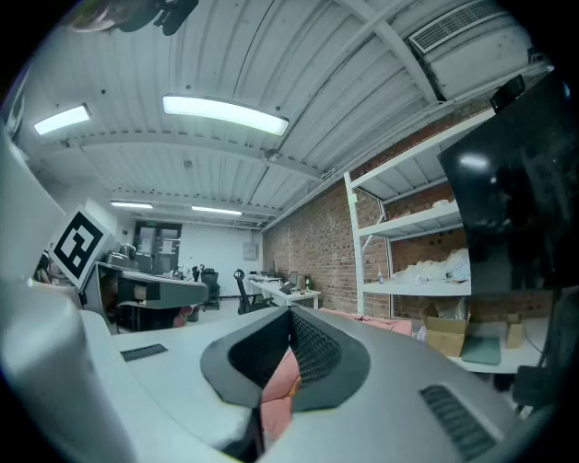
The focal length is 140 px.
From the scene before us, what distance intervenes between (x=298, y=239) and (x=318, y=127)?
218.9 cm

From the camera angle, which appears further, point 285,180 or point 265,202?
point 265,202

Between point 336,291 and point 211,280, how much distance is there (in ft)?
11.038

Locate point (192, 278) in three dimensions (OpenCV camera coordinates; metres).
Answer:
(-1.517, 0.721, 1.857)

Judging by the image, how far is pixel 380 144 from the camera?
1.402 metres

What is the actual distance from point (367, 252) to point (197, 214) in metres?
4.441

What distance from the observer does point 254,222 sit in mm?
4745

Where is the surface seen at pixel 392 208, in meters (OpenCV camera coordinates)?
(1.150, -0.267, 1.346)

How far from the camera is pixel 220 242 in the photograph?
473.8 centimetres

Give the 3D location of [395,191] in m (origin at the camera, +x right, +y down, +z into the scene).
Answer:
(1.088, -0.415, 1.198)

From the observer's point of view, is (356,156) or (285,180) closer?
(356,156)

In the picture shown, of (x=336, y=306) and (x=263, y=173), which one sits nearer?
(x=336, y=306)

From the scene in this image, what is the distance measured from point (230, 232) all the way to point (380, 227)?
498.5 centimetres

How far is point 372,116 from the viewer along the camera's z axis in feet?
4.397

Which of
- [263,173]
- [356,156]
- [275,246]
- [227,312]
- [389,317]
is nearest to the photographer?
[389,317]

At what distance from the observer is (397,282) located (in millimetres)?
734

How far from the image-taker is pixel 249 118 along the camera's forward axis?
43.22 inches

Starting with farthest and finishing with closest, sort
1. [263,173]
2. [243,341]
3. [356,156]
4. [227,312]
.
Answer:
1. [227,312]
2. [263,173]
3. [356,156]
4. [243,341]

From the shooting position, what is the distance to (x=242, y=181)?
277.9 centimetres

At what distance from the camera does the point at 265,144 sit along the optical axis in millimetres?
1885

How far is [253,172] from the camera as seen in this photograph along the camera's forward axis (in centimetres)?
251.4

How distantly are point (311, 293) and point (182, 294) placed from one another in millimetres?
2266

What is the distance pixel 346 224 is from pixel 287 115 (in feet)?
5.427
